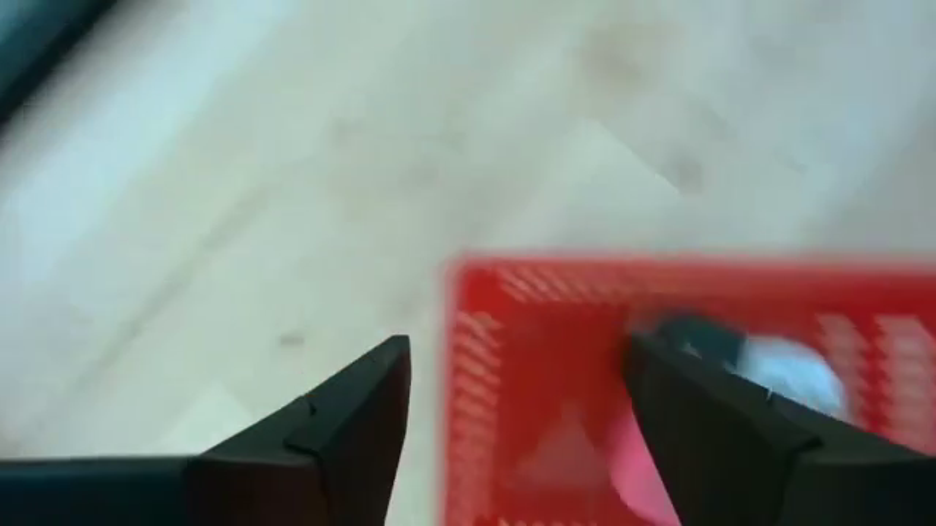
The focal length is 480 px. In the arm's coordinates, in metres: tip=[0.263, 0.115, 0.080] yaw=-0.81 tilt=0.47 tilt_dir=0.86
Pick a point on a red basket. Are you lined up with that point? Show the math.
Red basket: at (541, 314)
Going straight down, the gripper lands at: (507, 338)
Gap right in the picture ≈ 0.014 m
Gap up in the picture ≈ 0.010 m
Picture right, in the arm's axes = (cos(yaw), sin(yaw)) = (cos(-0.81), sin(-0.81)) = (0.689, -0.724)
Picture up, in the arm's axes = (-sin(yaw), cos(yaw)) = (0.724, 0.689)
Move = gap right × picture right + gap up × picture up = 0.014 × (0.689, -0.724) + 0.010 × (0.724, 0.689) = (0.017, -0.003) m
Goal = tip + move = (0.263, 0.115) + (0.017, -0.003) = (0.280, 0.112) m
Length of the move = √(0.017² + (-0.003)²) = 0.017 m
Lined up (within 0.02 m)? 0.017 < 0.02, so yes
